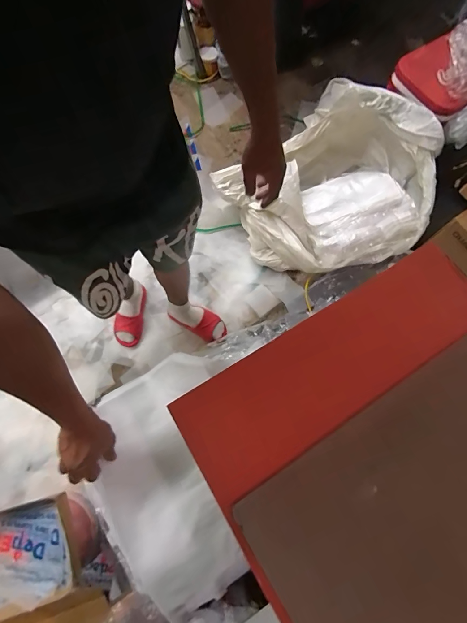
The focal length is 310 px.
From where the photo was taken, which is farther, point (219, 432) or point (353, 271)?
point (353, 271)

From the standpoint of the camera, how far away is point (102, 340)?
1.306 m

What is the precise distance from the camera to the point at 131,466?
0.606 metres

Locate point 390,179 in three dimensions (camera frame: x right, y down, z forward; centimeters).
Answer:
(70.0, -59.0, 138.3)

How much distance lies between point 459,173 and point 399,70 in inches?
19.58

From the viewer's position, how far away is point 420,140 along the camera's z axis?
1.317m

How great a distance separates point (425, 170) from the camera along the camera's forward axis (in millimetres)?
1331

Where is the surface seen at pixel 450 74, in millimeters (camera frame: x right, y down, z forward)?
(849, -926, 1214)

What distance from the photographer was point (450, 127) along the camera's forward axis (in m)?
1.277

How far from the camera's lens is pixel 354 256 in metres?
1.256

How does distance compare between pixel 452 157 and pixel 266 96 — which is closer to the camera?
pixel 266 96

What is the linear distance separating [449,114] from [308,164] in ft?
1.898

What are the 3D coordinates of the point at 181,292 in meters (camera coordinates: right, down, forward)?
(-0.186, -0.067, 1.118)

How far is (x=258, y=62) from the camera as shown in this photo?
44.0cm

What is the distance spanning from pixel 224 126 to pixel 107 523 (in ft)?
5.741

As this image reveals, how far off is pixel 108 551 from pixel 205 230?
1.267 metres

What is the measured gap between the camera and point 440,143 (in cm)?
128.0

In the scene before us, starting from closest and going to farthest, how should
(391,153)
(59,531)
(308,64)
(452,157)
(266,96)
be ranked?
(266,96) < (59,531) < (452,157) < (391,153) < (308,64)

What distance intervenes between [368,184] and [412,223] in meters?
0.263

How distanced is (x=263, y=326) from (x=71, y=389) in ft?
2.412

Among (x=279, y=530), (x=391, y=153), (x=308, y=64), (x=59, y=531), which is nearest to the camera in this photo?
(x=279, y=530)

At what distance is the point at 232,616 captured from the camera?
0.714 metres

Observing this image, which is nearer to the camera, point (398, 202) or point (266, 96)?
point (266, 96)
